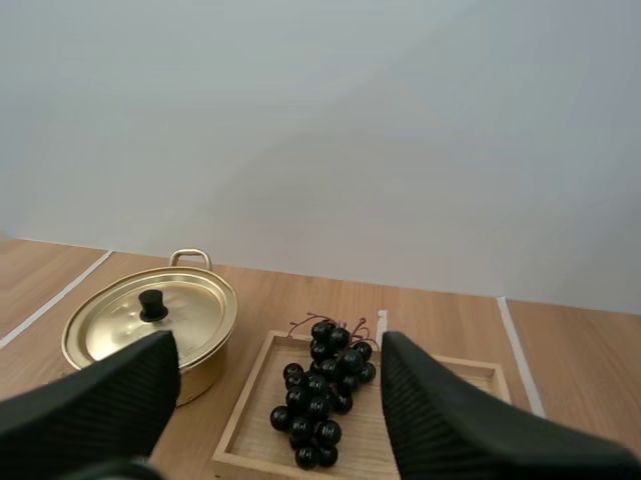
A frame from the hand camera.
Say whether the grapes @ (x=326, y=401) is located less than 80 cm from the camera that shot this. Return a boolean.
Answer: True
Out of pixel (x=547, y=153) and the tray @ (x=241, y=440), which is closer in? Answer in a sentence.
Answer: I'd say the tray @ (x=241, y=440).
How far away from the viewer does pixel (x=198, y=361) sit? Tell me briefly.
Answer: Roughly 35.4 cm.
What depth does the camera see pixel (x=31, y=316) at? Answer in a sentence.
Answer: Pixel (x=31, y=316) sits about 49.9 cm away.
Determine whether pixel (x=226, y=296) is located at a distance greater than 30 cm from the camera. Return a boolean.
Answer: True
